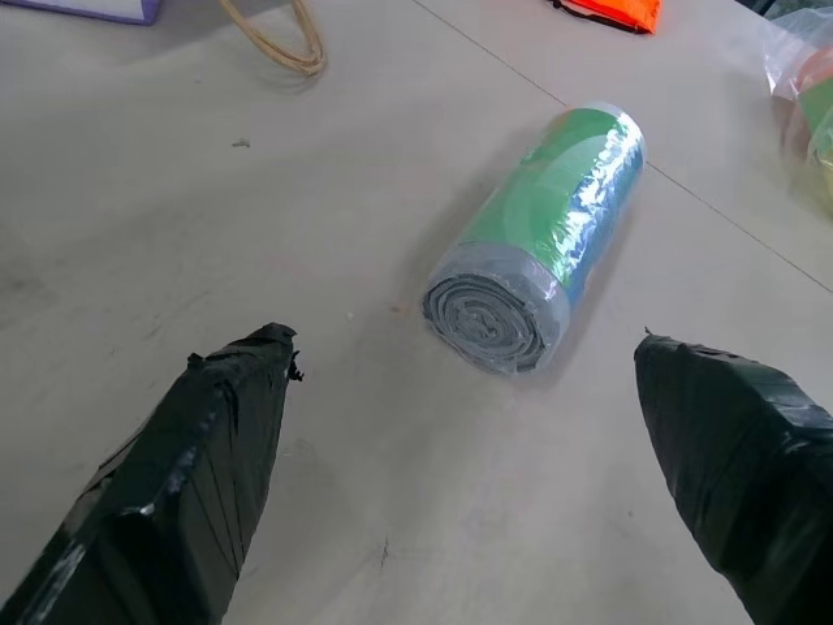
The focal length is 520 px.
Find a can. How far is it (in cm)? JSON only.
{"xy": [539, 235], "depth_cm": 19.0}
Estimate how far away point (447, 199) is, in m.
0.25
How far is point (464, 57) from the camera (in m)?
0.33
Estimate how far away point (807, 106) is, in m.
0.35
